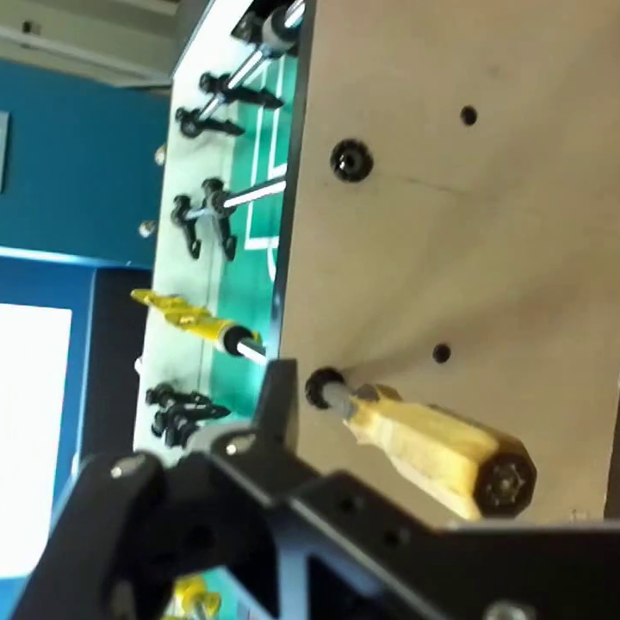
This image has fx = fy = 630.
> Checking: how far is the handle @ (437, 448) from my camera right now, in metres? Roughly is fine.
0.25
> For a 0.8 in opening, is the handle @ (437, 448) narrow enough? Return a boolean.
false
